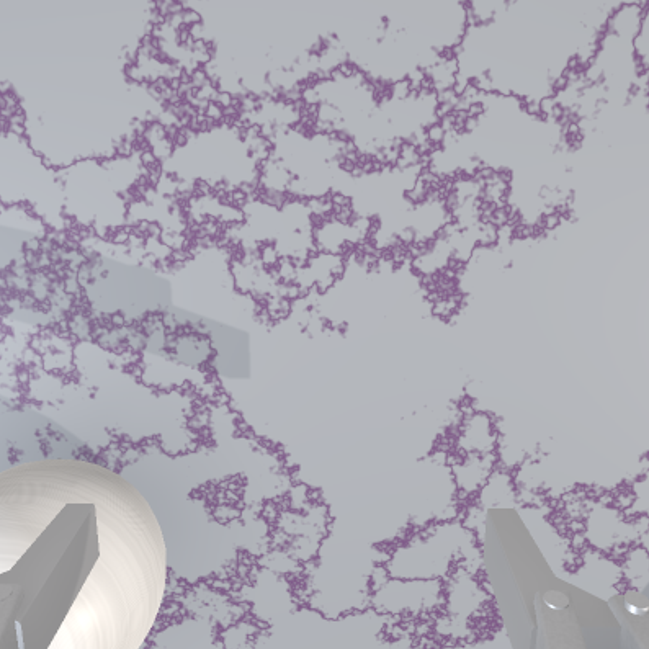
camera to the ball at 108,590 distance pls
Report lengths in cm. About 17.5 centimeters from the camera.
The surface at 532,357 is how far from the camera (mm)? The camera is 207 millimeters from the surface at 532,357.
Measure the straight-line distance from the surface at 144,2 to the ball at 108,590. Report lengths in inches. roughly 6.2 inches
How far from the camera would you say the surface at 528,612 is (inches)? 4.9 inches, roughly.
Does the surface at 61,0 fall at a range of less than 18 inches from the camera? Yes.
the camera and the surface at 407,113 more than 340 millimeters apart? No.
